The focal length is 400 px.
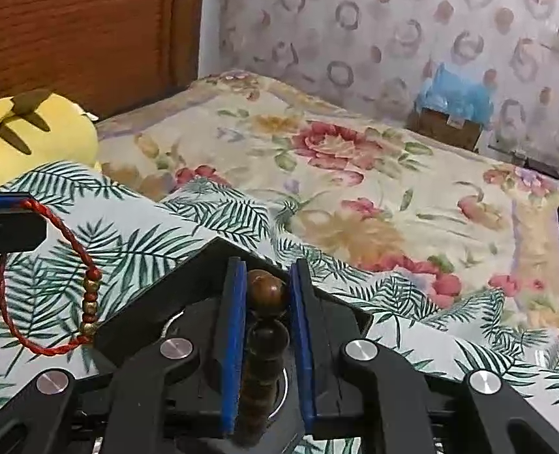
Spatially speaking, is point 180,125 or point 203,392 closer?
point 203,392

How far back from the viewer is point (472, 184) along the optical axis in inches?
42.92

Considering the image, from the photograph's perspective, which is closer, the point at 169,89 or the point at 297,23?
the point at 169,89

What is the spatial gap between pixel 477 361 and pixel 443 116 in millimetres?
1654

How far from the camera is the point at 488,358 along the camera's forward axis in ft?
0.924

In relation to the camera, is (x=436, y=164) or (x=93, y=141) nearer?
(x=93, y=141)

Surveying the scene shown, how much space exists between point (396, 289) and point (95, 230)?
0.508m

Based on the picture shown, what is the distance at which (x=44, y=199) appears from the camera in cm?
38.6

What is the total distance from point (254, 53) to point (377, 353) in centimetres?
230.4

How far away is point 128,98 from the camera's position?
3.954ft

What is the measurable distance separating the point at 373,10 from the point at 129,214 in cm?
183.7

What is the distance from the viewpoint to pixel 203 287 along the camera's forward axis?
0.296 meters

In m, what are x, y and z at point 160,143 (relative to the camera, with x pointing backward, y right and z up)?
(-0.982, -0.306, 0.210)

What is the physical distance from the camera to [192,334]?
0.090 meters

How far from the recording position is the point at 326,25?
6.189 feet

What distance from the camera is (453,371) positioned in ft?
0.901

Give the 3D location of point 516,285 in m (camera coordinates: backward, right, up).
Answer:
(-0.763, 0.515, -0.142)

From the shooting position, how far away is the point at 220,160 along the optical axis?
3.348ft

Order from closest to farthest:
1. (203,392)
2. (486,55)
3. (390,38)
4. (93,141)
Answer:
(203,392) < (93,141) < (486,55) < (390,38)

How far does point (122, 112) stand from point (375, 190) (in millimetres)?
788

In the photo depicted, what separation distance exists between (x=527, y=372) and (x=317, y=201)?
0.692m

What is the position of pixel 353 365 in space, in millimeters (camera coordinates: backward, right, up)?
(-79, 15, -29)

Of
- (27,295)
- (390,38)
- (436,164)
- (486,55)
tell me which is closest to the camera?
(27,295)
